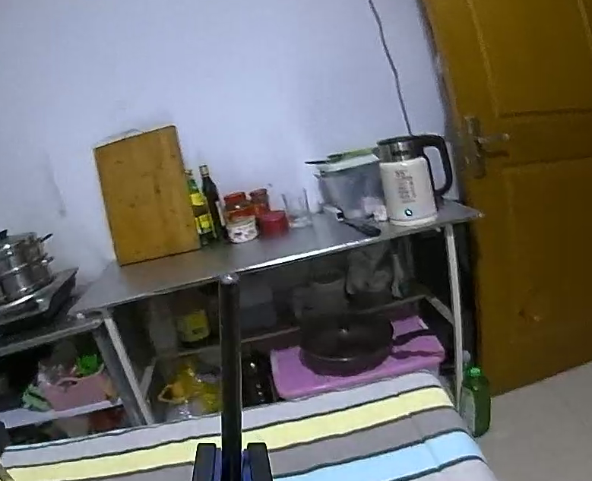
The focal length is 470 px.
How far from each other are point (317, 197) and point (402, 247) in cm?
34.8

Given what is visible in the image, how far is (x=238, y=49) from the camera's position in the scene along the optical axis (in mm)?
1552

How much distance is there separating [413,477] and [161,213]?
4.303 ft

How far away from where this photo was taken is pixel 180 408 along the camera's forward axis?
1.455m

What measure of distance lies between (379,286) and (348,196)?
0.339m

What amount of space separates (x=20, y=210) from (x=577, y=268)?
207.0cm

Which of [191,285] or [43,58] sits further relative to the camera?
[43,58]

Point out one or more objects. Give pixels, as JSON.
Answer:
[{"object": "black chopstick", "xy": [229, 363]}]

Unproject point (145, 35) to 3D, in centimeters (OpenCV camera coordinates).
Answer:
(-49.4, -75.4, 149.8)

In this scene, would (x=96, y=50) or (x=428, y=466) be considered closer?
(x=428, y=466)

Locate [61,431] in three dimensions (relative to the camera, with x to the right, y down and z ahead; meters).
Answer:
(-0.794, 0.631, 1.352)

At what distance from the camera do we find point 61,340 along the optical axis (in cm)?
126.6

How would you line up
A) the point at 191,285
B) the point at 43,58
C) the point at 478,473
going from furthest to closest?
the point at 43,58
the point at 191,285
the point at 478,473

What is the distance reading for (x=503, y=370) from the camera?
153.6cm

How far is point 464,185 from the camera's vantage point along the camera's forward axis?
4.540ft

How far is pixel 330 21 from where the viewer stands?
1566mm

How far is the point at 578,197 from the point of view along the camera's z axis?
4.753 feet

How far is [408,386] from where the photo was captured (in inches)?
23.60
